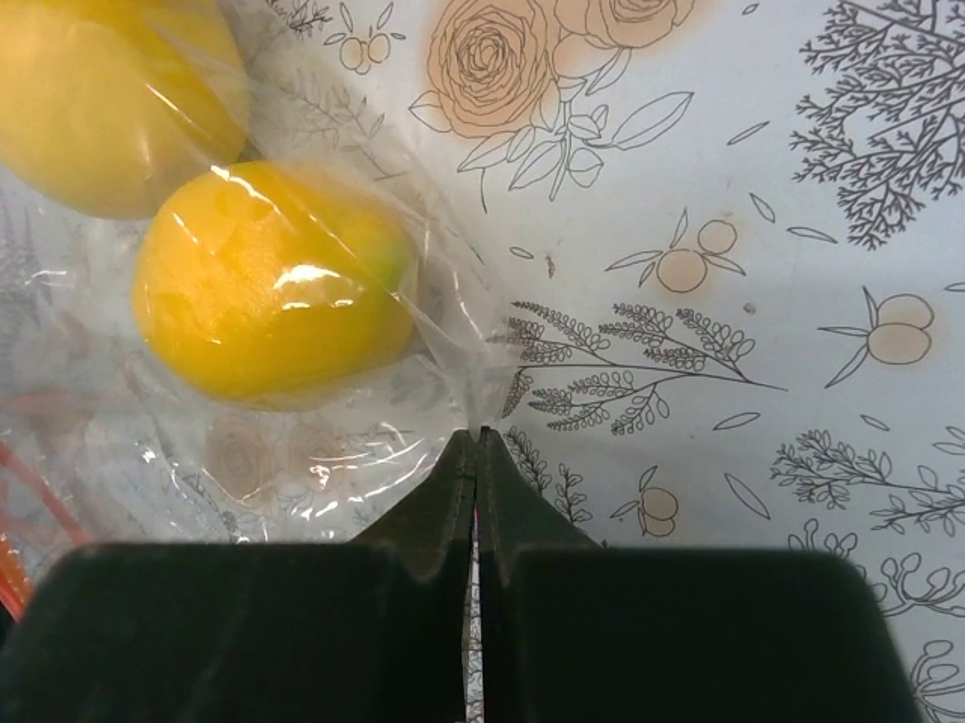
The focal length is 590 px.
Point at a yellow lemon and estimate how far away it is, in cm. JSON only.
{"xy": [276, 271], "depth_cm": 14.8}
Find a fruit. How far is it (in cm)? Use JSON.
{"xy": [125, 94], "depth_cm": 16.4}
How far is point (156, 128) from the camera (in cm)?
16.8
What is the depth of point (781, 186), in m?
0.130
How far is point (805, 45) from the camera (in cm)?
12.3
